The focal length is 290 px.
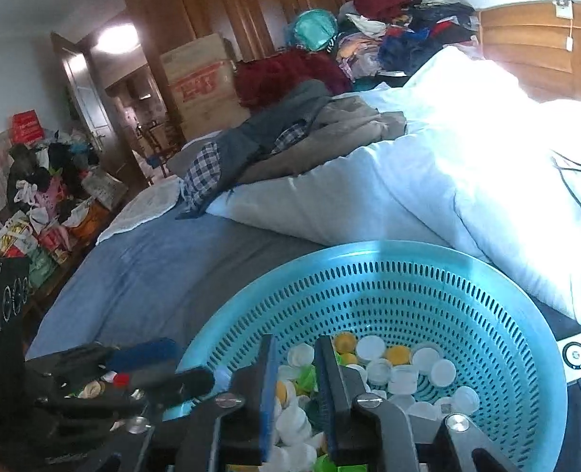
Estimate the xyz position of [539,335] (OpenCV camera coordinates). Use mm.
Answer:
(223, 80, 180)

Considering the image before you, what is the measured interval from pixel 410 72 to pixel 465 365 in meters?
1.407

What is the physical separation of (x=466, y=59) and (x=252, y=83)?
46.39 inches

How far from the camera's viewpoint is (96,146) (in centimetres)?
200.1

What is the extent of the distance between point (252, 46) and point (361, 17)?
0.808m

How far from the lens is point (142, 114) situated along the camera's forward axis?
12.296 feet

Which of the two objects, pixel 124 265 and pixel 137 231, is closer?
pixel 124 265

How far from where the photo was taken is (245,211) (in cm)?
76.3

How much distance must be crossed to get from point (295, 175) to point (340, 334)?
0.515m

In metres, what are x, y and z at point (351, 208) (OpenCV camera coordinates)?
(0.122, -0.057, 0.582)

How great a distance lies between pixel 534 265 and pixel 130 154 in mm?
3220

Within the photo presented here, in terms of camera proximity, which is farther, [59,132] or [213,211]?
[59,132]

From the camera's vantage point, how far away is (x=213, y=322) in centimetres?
32.4

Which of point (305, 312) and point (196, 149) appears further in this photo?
point (196, 149)

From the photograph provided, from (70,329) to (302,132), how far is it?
2.989 feet

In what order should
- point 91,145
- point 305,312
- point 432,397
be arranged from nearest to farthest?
point 432,397 < point 305,312 < point 91,145

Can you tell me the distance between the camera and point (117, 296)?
637mm

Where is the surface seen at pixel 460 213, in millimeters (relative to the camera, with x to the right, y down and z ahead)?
(255, -40, 390)

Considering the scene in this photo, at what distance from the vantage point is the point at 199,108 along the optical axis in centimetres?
167.3

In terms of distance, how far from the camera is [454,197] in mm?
399

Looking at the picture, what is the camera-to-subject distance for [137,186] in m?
2.461

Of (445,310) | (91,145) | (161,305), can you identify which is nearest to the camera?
(445,310)

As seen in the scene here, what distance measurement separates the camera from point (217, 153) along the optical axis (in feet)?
2.855
